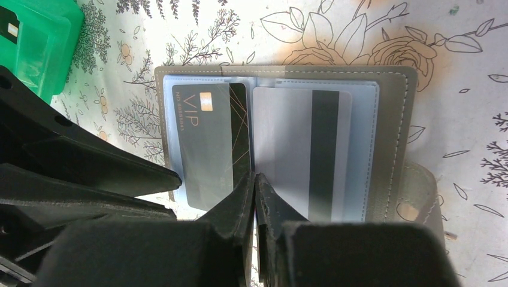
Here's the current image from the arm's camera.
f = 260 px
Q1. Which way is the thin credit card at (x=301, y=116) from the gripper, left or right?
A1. From the hand's current position, the thin credit card at (x=301, y=116) is to the right.

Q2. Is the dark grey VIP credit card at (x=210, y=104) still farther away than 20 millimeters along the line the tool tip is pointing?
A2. Yep

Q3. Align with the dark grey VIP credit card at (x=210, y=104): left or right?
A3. Relative to my fingers, the dark grey VIP credit card at (x=210, y=104) is on my left.

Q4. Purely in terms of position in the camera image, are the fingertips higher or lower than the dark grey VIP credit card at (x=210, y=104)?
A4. The fingertips are lower in the camera image.

